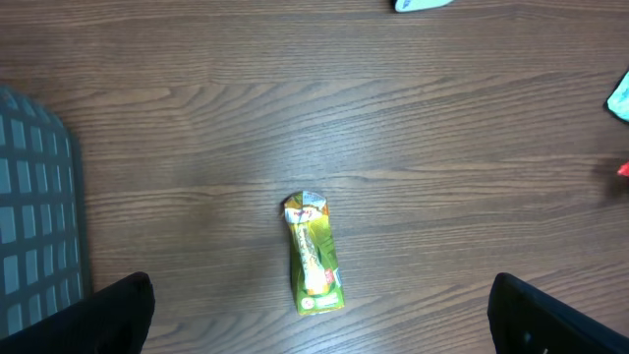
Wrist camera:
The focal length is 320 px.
How far are the pincers' tips from the packet located at (315,279)?
[a] 9.5 cm
[b] 27.4 cm
[c] 16.2 cm
-> [b] 27.4 cm
